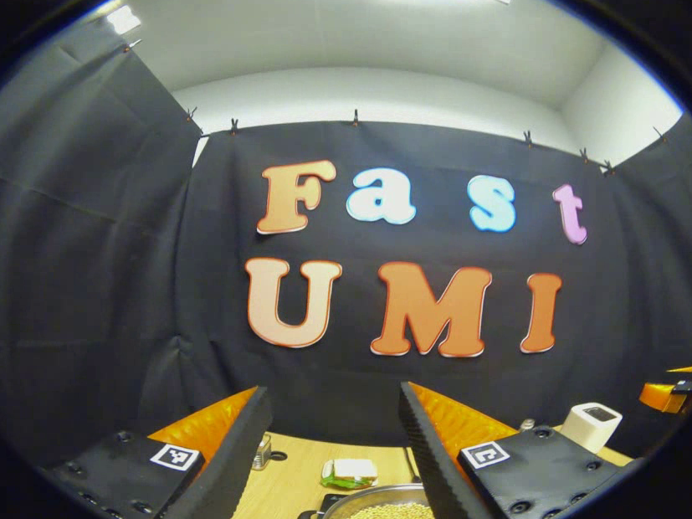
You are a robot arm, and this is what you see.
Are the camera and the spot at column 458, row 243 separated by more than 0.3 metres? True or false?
True.
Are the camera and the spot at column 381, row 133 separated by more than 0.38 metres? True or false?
True.
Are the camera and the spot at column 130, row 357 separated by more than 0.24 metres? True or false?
True.
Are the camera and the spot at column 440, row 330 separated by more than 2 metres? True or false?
False.
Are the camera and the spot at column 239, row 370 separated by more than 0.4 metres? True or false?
True.
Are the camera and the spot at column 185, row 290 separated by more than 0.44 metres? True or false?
True.
